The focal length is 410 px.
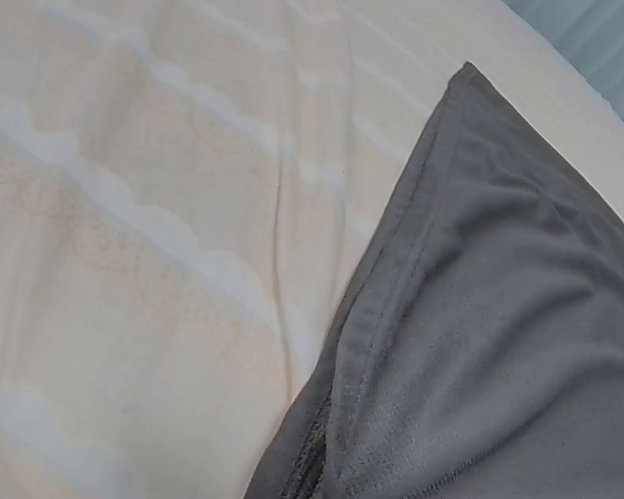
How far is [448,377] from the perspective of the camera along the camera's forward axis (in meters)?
0.154

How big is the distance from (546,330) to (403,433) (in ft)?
0.398

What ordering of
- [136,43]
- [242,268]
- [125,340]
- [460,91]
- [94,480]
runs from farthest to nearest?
[460,91]
[136,43]
[242,268]
[125,340]
[94,480]

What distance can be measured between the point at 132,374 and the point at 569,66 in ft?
4.025

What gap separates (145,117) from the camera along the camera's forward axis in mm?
169

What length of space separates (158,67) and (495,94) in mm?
302

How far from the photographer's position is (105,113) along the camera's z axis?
0.160 m

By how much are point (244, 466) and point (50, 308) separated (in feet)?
0.255

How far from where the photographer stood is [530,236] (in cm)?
24.4

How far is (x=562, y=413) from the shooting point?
180mm

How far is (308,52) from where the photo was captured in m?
0.261

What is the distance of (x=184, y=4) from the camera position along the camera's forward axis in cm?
23.6

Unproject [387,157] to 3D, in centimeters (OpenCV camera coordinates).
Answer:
(4.3, -5.3, 23.5)

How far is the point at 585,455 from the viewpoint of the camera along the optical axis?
6.89 inches

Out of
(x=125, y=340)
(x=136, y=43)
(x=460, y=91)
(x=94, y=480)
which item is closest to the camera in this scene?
(x=94, y=480)

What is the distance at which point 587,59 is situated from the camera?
4.118ft

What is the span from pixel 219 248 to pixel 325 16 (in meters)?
0.239

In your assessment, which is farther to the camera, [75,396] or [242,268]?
[242,268]

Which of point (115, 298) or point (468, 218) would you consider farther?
point (468, 218)

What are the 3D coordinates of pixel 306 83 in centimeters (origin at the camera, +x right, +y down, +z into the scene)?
(-0.3, -9.7, 23.8)

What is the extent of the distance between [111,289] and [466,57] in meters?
0.460

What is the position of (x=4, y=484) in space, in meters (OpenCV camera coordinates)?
(-0.099, 0.070, 0.094)

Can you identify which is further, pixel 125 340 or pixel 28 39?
pixel 28 39
